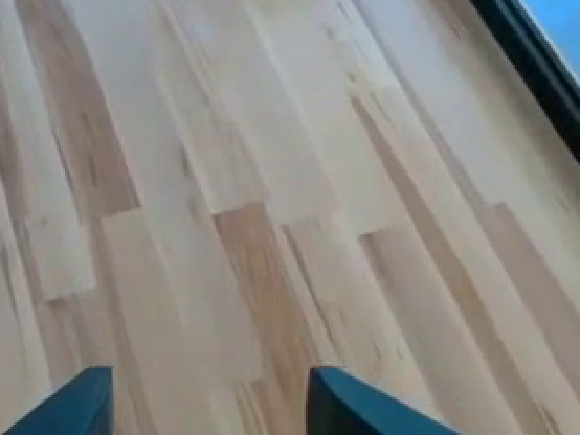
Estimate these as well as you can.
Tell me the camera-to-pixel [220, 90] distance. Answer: 52.7 cm
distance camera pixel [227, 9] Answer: 56.9 cm
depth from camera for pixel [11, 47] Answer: 51.1 cm
